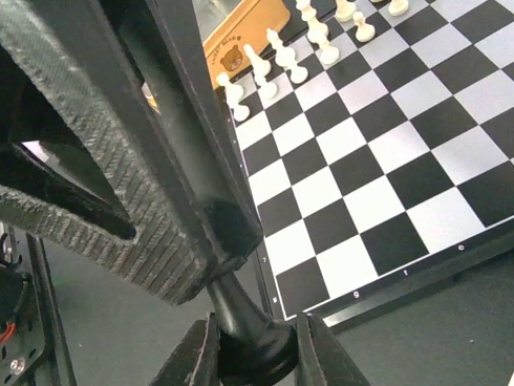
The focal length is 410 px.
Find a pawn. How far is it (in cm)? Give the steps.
Pixel: (366, 31)
Endpoints: (353, 19), (371, 39)
Size in the image = √((371 - 353)² + (39 - 19)²) = 27 px
Actual size ≈ 2.3 cm
Depth = focal length × actual size / size in the image = 410 × 2.3 / 27 = 34.9 cm
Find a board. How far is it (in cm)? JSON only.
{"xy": [420, 157], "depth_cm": 26.3}
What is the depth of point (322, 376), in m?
0.064
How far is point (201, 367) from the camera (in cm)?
6.8
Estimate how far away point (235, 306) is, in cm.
8.7
